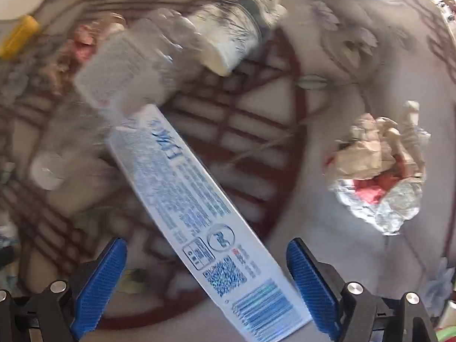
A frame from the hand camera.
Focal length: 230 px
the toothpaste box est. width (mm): 35
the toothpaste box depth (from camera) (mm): 105
